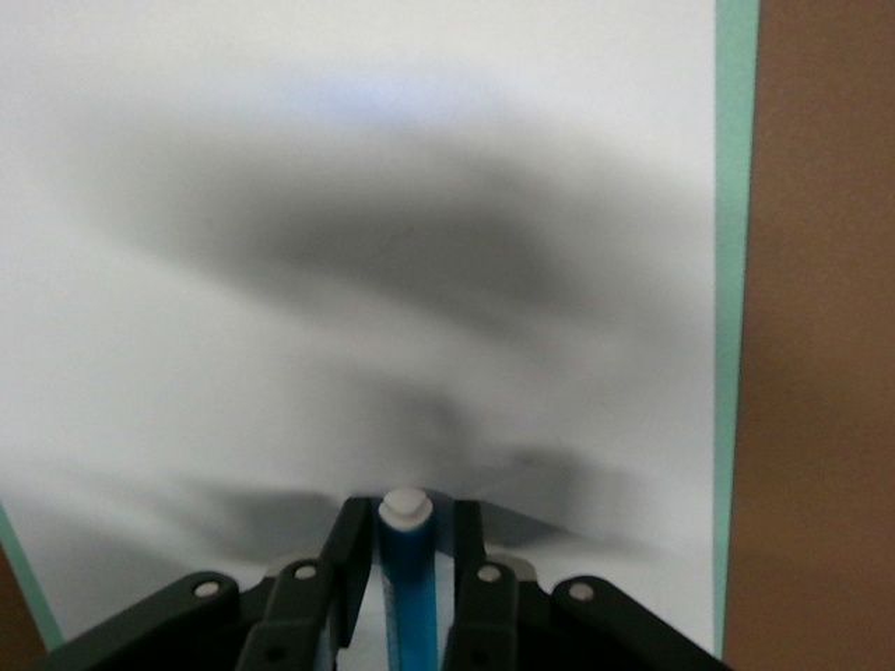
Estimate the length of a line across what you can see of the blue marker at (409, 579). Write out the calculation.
Physical span ≈ 1.5 cm
Edges: (383, 580), (435, 579)
Span in pixels = √((435 - 383)² + (580 - 579)²) = 52 px
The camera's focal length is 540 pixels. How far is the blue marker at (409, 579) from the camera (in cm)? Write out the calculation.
Depth = focal length × physical span / span in pixels = 540 × 1.5 / 52 = 15.6 cm
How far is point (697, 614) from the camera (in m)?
0.171
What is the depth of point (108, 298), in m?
0.142
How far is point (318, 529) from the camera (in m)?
0.163
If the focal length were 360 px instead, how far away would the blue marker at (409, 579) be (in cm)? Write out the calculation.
Depth = focal length × physical span / span in pixels = 360 × 1.5 / 52 = 10.4 cm
